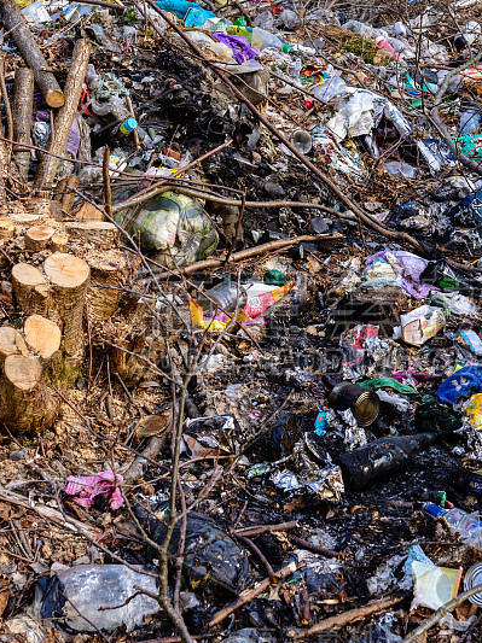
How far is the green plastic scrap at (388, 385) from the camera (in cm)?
353.9
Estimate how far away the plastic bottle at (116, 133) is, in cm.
474.2
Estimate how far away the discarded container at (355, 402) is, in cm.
326.0
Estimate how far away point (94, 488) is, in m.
2.71
